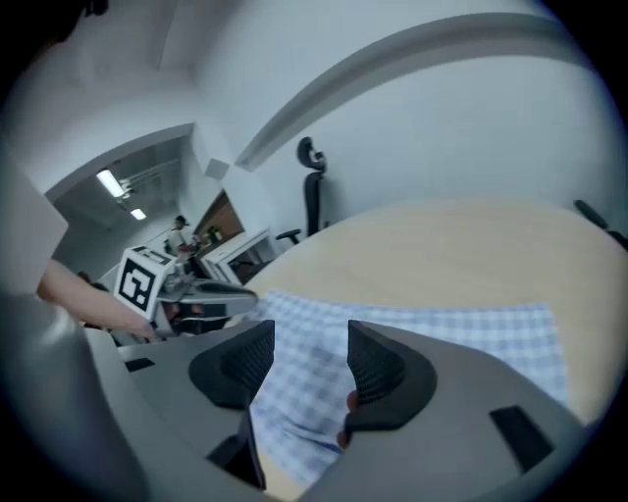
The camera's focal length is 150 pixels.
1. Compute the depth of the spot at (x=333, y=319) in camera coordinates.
Around 21.1 cm
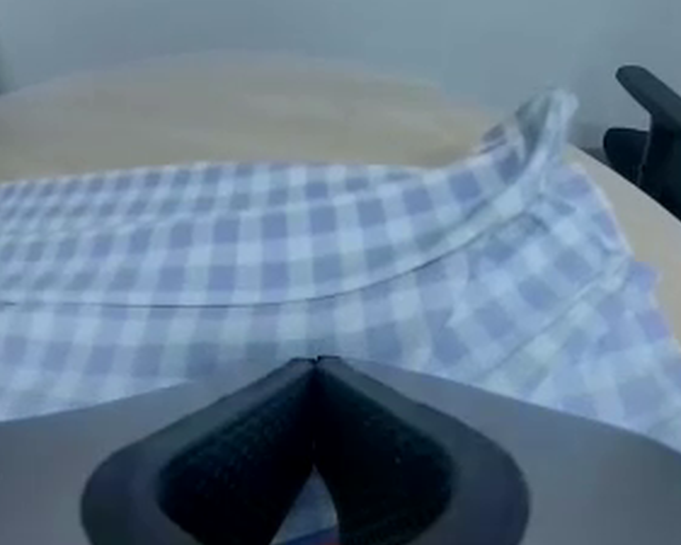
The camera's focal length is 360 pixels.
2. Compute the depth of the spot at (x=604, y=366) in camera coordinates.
Around 11.3 cm
